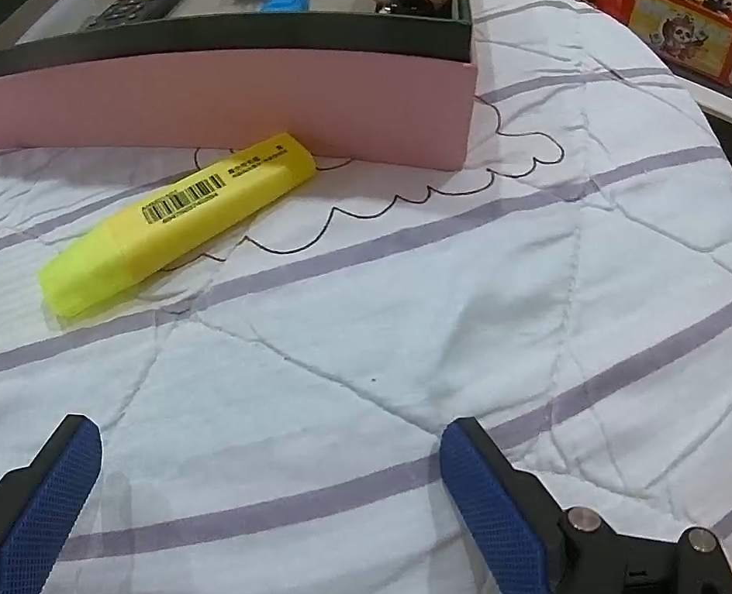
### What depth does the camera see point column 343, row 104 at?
About 15.3 centimeters.

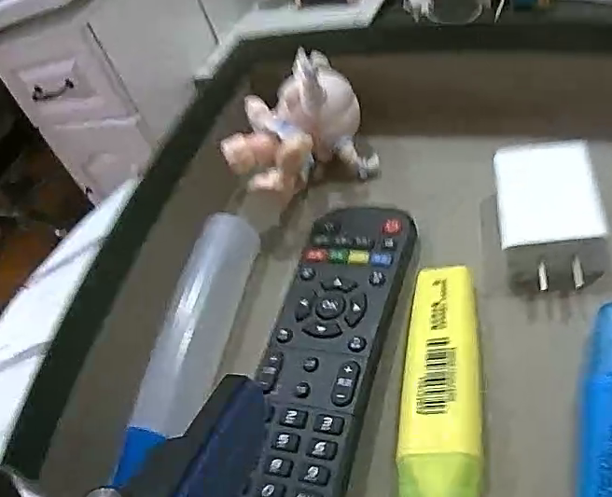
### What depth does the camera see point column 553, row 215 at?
About 19.1 centimeters.

